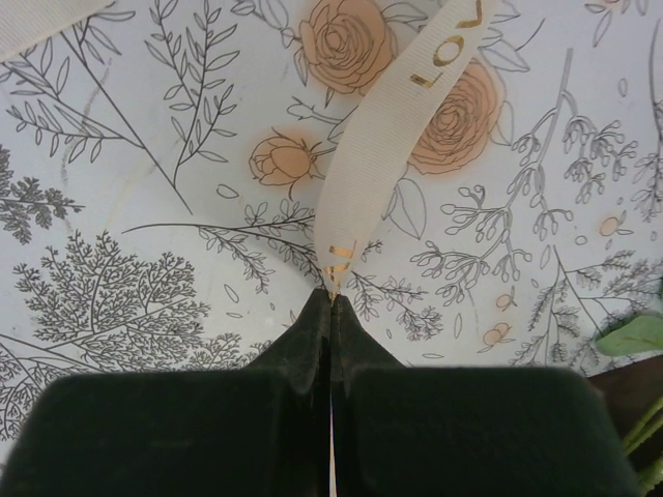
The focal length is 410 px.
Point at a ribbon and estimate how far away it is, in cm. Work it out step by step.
Location: (388, 135)
Edge pixels: (352, 112), (415, 148)
Apparent size = sqrt((415 - 352)^2 + (148 - 112)^2) = 73 px
Physical size: about 2.4 cm
Distance = focal length * physical size / apparent size = 410 * 2.4 / 73 = 13.5 cm
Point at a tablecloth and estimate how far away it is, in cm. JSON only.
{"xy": [124, 207], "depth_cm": 12.6}
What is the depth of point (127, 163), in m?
0.120
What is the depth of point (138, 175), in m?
0.123
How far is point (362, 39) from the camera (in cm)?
11.9
